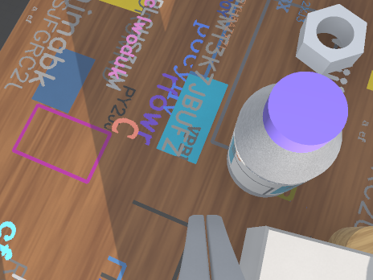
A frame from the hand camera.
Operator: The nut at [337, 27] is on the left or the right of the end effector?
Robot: right
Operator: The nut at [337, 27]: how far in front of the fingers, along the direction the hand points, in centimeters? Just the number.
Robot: 13.2
